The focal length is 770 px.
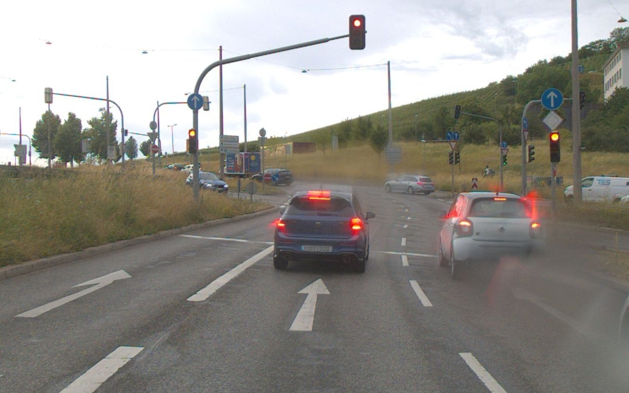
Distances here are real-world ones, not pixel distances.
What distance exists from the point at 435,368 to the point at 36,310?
16.4 ft

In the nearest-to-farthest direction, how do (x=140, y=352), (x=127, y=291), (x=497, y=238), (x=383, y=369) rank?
(x=383, y=369) < (x=140, y=352) < (x=127, y=291) < (x=497, y=238)

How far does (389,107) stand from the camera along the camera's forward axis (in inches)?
3034

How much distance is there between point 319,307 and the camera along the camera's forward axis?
1014cm

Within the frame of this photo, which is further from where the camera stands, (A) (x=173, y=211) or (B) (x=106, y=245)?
(A) (x=173, y=211)

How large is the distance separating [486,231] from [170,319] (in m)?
6.67

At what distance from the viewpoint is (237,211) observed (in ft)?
95.7

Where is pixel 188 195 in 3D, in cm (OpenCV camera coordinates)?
(-431, -3, 2612)

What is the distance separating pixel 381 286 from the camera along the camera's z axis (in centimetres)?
1228

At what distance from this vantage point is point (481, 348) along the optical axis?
7625 mm

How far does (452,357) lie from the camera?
728 cm

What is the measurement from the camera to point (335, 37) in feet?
83.2

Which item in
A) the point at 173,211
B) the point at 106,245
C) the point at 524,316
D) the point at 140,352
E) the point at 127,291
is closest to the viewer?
the point at 140,352

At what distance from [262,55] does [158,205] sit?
23.4ft

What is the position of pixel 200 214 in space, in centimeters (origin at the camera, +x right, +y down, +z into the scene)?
(-379, 56, 2538)

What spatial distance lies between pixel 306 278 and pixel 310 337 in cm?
556

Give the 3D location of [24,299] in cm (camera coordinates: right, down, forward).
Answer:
(-390, 133, 1021)

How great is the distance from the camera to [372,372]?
6532 millimetres

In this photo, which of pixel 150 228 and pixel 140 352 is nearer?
pixel 140 352

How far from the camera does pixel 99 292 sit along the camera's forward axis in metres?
10.9

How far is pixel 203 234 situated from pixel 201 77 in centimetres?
692

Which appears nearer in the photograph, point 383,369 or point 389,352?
point 383,369

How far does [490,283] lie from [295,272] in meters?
3.56
